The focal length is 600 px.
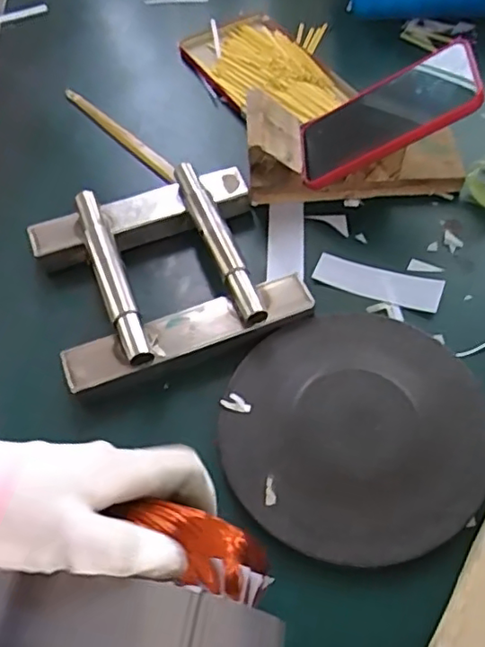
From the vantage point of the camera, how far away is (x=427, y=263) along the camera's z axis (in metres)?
0.533

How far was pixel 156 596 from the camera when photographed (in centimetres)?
24.8

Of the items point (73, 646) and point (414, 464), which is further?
point (414, 464)

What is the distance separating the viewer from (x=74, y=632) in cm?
24.0

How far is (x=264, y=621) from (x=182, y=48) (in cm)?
62.2

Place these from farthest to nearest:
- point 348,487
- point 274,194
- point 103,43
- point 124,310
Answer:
point 103,43 → point 274,194 → point 124,310 → point 348,487

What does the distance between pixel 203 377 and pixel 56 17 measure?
21.65 inches

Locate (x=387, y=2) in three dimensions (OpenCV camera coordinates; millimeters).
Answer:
(171, -376, 722)

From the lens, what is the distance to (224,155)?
642mm

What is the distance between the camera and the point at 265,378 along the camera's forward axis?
462 millimetres

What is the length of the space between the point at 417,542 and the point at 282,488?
0.096 m

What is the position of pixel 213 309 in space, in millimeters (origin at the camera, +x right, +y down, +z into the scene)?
(-23, -11, 491)

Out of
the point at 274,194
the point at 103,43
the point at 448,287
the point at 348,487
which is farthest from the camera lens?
the point at 103,43

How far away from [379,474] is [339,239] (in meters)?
0.232

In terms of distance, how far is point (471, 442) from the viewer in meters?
0.421

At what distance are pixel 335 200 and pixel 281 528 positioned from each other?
31.9cm

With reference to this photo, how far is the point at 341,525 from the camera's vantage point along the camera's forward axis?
394 mm

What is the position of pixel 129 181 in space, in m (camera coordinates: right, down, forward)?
(-0.109, -0.136, 0.604)

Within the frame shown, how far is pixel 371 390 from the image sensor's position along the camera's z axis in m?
0.450

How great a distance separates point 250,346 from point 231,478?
10.8cm

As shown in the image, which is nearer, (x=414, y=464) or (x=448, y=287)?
(x=414, y=464)

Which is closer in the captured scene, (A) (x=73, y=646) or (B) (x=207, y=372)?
(A) (x=73, y=646)

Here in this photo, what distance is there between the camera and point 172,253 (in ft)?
1.862
